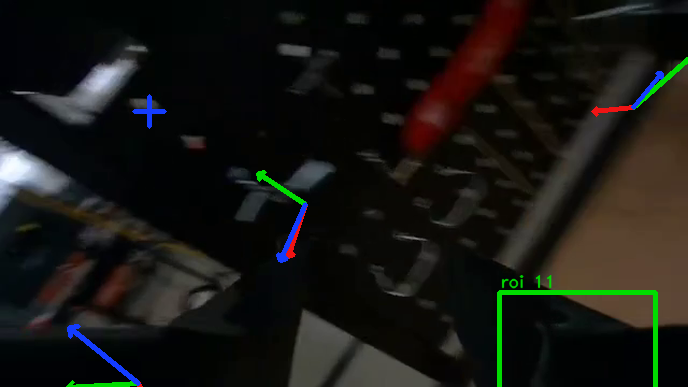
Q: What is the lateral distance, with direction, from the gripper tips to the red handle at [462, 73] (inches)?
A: 2.7 right
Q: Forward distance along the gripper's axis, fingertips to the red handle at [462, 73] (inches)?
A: 6.0
